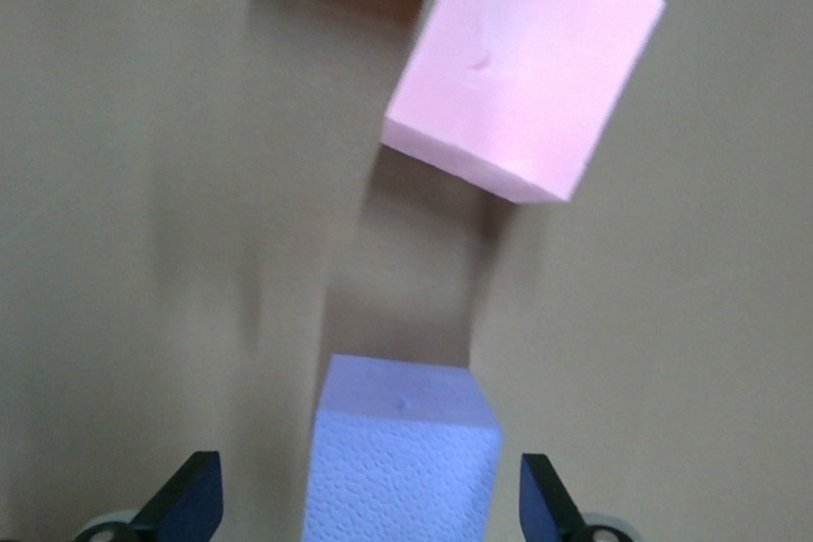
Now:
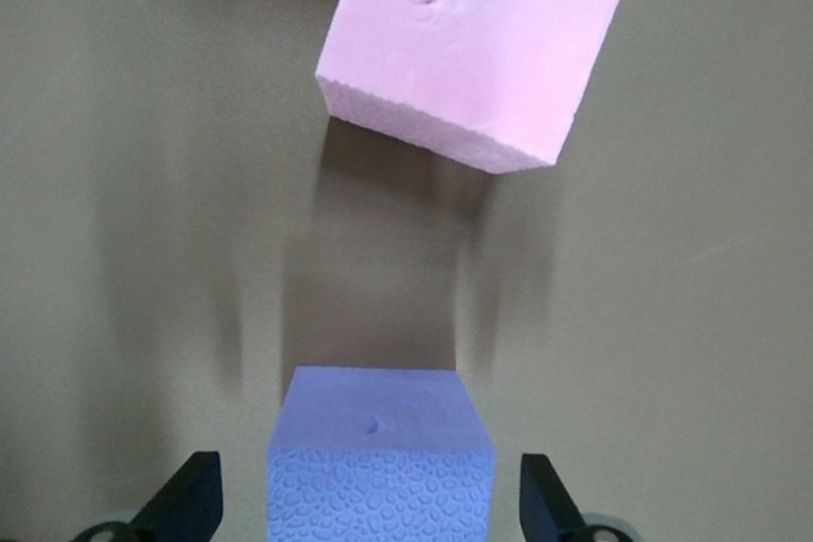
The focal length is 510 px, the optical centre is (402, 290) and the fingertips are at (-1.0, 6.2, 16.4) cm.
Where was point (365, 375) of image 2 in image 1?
[393, 366]
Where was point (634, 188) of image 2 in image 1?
[632, 223]
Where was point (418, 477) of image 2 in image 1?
[437, 446]
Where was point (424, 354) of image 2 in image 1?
[442, 353]
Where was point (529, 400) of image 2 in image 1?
[530, 400]
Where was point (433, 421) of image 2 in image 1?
[450, 404]
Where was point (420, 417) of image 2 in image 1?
[440, 401]
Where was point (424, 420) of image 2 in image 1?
[443, 403]
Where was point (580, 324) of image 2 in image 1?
[579, 337]
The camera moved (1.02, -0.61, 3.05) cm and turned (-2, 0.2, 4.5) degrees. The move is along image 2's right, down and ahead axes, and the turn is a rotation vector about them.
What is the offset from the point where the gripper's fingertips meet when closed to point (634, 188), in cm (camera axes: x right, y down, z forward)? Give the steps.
Match in image 1: (632, 223)
Lens distortion: small
Without the rotation = (632, 223) rotated by (2, -0.2, -4.5) degrees = (625, 187)
Disparity in x = 625 - 634 = -9 px, too small to triangulate
Estimated depth ≈ 18.4 cm
Right of the camera = (x - centre x) × depth / focal length = (634 - 402) × 18.4 / 510 = 8.4 cm
Down from the camera = (y - centre y) × depth / focal length = (188 - 290) × 18.4 / 510 = -3.7 cm
Offset = (right, down, depth) - fingertips = (8.4, -3.7, 18.4) - (-1.0, 6.2, 16.4) = (9.4, -9.9, 2.0) cm
Between the fingers? no
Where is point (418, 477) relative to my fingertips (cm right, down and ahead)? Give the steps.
Match in image 1: (437, 446)
Lens distortion: small
Without the rotation = (437, 446) rotated by (2, -0.2, -4.5) degrees = (446, 424)
Disparity in y = 424 - 477 = -53 px
Pixels from centre = 424 - 290 = 134 px
Depth = (focal length × move down - pixels from centre × move ahead) / disparity = (510 × (-0.61) - 134 × 3.05) / (-53) = (-311.1 - 408.7) / (-53) = -719.8 / (-53) = 13.6 cm
Right of the camera = (x - centre x) × depth / focal length = (418 - 402) × 13.6 / 510 = 0.4 cm
Down from the camera = (y - centre y) × depth / focal length = (477 - 290) × 13.6 / 510 = 5.0 cm
Offset = (right, down, depth) - fingertips = (0.4, 5.0, 13.6) - (-1.0, 6.2, 16.4) = (1.4, -1.2, -2.8) cm
Between the fingers? maybe
